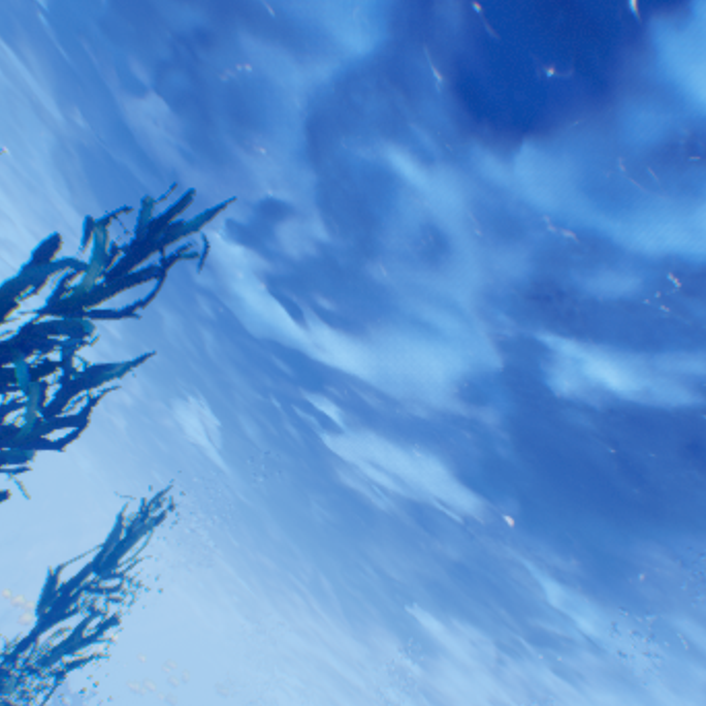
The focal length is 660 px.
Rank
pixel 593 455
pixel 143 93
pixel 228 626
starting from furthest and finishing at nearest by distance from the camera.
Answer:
pixel 228 626 → pixel 143 93 → pixel 593 455

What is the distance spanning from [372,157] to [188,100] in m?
4.09

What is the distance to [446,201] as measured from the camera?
9391mm

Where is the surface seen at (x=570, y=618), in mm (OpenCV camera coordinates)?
(4809, 5882, 13868)

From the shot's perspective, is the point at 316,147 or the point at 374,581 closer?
the point at 316,147

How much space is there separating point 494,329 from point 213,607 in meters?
46.4

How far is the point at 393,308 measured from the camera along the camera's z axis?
1162 centimetres

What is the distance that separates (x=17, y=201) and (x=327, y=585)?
55.6 feet

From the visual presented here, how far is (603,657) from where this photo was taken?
13932mm

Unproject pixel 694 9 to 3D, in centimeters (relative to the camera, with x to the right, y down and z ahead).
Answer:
(300, -295, 619)

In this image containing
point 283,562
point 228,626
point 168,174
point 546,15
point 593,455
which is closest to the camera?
point 546,15

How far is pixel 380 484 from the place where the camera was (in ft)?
53.0

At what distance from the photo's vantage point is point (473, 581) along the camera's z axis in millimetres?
15978

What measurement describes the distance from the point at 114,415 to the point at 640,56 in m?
28.4

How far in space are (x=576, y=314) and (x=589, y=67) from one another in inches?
122

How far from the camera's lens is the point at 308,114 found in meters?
10.2

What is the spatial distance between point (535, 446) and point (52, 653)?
7945 mm

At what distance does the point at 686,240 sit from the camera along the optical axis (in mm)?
7382

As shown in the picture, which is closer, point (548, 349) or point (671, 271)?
point (671, 271)

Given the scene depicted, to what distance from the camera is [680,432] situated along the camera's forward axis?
892 cm

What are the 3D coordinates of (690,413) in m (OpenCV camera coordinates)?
(4.46, 0.85, 8.63)

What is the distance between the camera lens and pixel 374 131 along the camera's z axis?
955 cm

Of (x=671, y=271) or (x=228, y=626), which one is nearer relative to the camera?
(x=671, y=271)
